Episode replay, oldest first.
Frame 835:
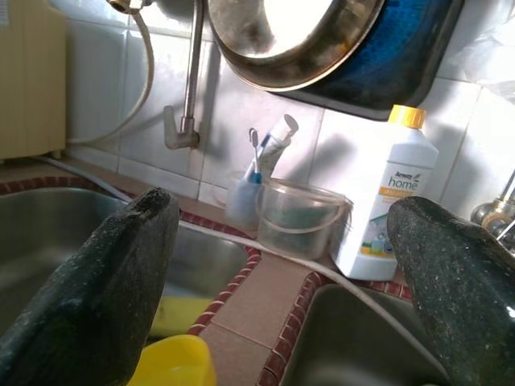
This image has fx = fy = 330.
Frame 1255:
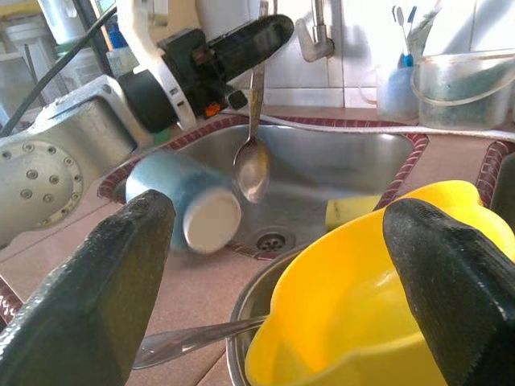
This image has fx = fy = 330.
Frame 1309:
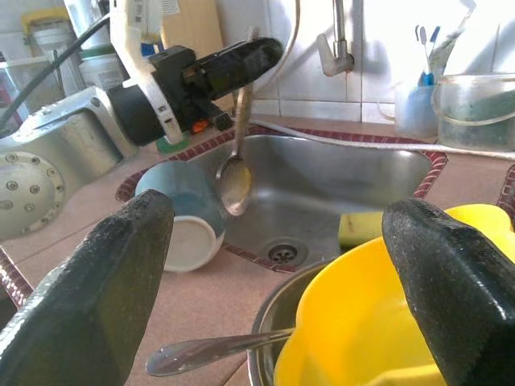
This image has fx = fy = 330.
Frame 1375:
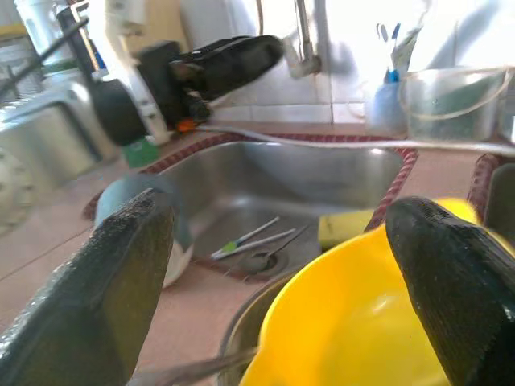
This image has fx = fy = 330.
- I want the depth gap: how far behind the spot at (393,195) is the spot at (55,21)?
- approx. 0.346 meters
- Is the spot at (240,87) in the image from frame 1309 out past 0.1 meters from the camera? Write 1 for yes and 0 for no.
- 1
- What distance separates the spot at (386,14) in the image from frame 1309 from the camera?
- approx. 0.510 meters
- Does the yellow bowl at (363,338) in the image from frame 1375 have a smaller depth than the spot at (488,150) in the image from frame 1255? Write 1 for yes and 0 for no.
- 1
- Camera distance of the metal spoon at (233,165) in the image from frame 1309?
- approx. 0.317 meters
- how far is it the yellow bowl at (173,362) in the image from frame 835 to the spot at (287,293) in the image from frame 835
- approx. 0.226 meters
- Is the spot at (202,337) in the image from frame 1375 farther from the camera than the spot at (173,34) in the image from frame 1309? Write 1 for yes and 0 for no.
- 0
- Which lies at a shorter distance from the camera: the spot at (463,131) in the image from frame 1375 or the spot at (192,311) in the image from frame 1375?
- the spot at (192,311) in the image from frame 1375
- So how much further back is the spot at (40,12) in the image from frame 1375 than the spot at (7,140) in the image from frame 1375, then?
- approx. 0.532 meters
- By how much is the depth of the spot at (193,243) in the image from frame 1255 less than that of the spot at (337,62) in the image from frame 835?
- 0.138 meters
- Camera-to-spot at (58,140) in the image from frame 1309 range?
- approx. 0.195 meters
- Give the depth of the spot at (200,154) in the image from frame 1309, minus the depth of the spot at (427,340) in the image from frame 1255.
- 0.542 meters
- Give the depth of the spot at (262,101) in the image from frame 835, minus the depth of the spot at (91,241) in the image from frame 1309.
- 0.453 meters
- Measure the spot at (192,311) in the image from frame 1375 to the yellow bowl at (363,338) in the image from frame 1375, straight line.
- approx. 0.135 meters
